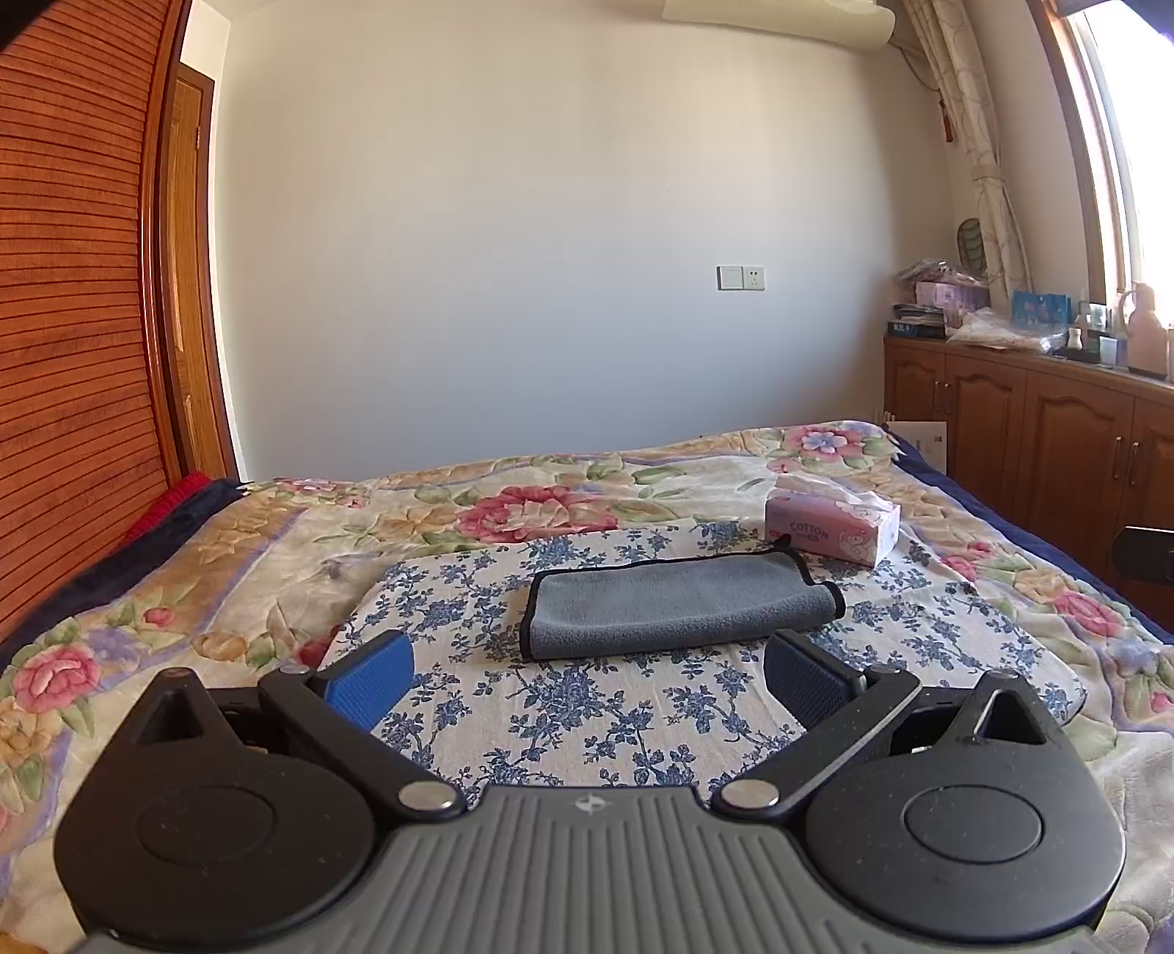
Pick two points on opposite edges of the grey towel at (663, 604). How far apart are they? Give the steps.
True span: about 29.7 cm
Edges: (523, 619), (835, 586)
Span in pixels = sqrt((835 - 523)^2 + (619 - 586)^2) = 314 px
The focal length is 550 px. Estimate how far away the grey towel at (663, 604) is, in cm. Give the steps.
Depth = focal length * true span / span in pixels = 550 * 29.7 / 314 = 52.0 cm
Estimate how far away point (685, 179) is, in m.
1.63
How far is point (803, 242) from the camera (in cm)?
170.7
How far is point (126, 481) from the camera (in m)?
0.71
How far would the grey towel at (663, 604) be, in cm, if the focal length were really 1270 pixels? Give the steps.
Depth = focal length * true span / span in pixels = 1270 * 29.7 / 314 = 120.1 cm
